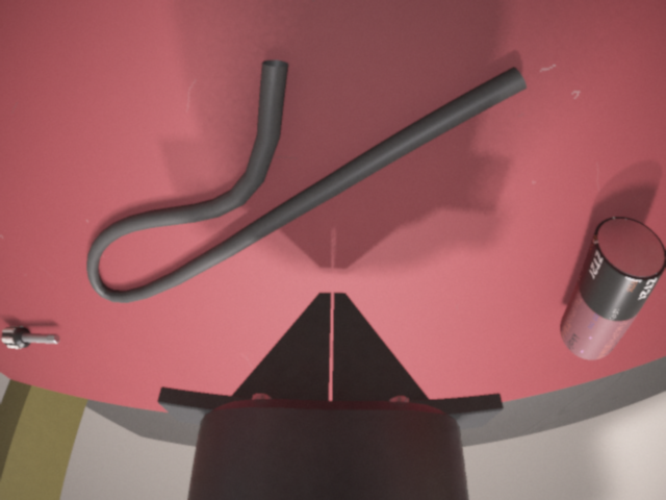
camera range gap the screwdriver @ (23, 336) over the battery @ (612, 285): 10.4 cm
camera range gap the surface at (124, 342) over the surface at (178, 51): 12.3 cm
camera range gap the surface at (557, 251) over the surface at (362, 100): 3.6 cm
more distant of the surface at (21, 154) / the surface at (583, 0): The surface at (21, 154)
